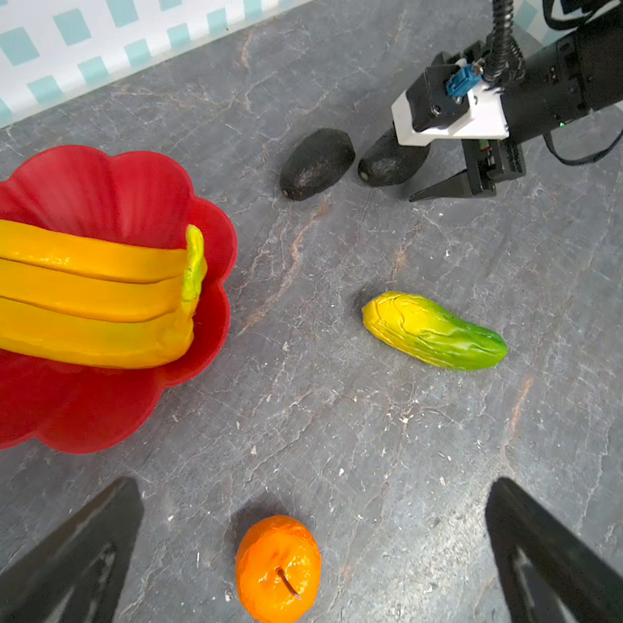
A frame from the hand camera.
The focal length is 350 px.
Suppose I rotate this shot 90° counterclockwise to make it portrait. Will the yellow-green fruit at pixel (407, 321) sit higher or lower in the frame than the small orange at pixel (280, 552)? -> higher
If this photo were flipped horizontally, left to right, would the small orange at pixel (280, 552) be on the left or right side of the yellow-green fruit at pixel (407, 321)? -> right
